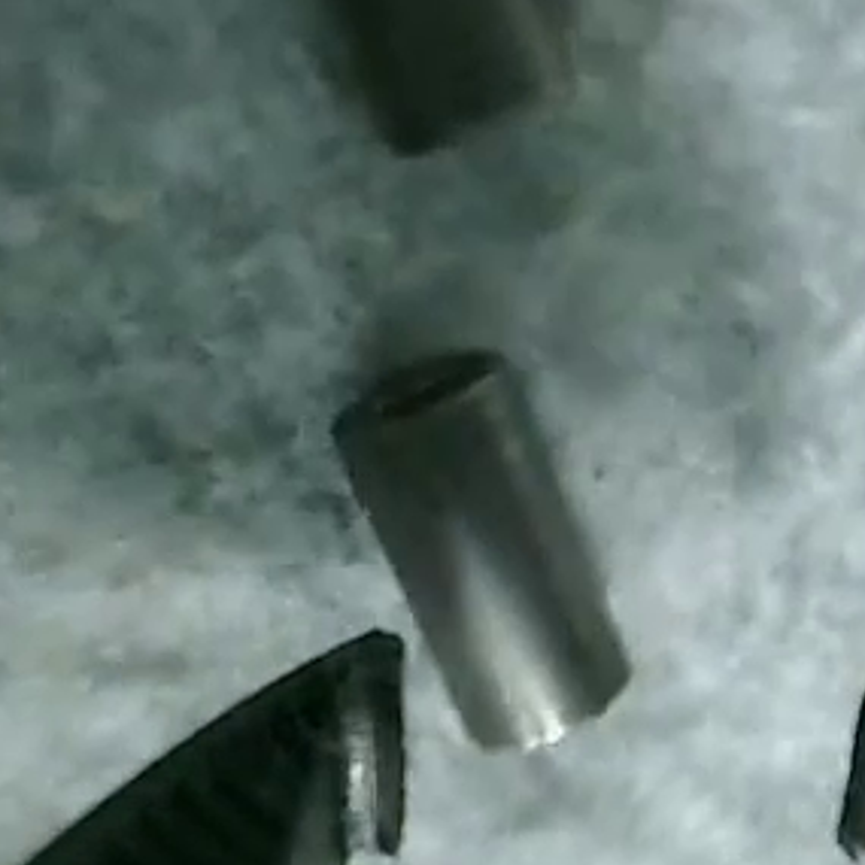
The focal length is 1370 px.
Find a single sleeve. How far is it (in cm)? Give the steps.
Pixel: (487, 547)
Edges: (406, 361), (564, 733)
Size in the image = sqrt((564 - 406)^2 + (733 - 361)^2) = 404 px
Actual size: about 3.9 cm
Distance = focal length * actual size / size in the image = 1370 * 3.9 / 404 = 13.2 cm
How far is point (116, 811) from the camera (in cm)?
9.9
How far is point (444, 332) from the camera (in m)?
0.14
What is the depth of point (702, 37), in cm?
13.9
